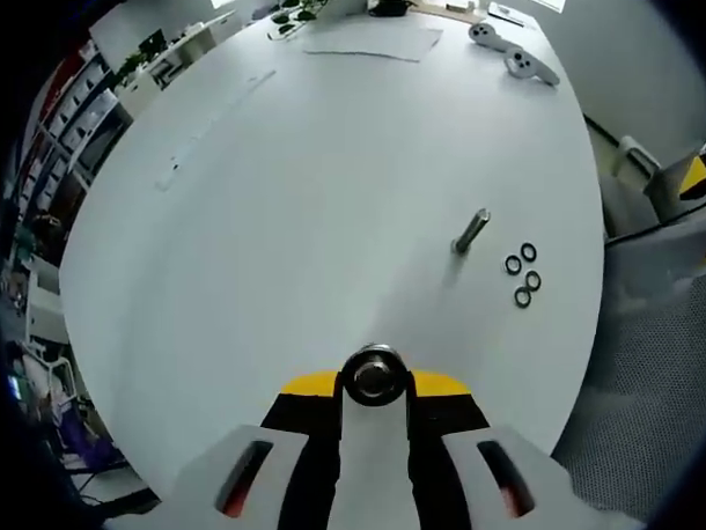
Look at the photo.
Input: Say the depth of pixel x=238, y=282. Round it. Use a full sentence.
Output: The range from the camera to pixel x=238, y=282 is 9 in.
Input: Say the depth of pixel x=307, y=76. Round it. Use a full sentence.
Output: The range from the camera to pixel x=307, y=76 is 12 in.
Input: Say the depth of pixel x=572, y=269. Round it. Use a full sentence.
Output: The range from the camera to pixel x=572, y=269 is 7 in.
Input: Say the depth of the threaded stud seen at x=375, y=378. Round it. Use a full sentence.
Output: The range from the camera to the threaded stud seen at x=375, y=378 is 5 in.
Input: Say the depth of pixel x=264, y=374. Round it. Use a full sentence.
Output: The range from the camera to pixel x=264, y=374 is 7 in.
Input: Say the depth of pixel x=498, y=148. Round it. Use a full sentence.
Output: The range from the camera to pixel x=498, y=148 is 9 in.
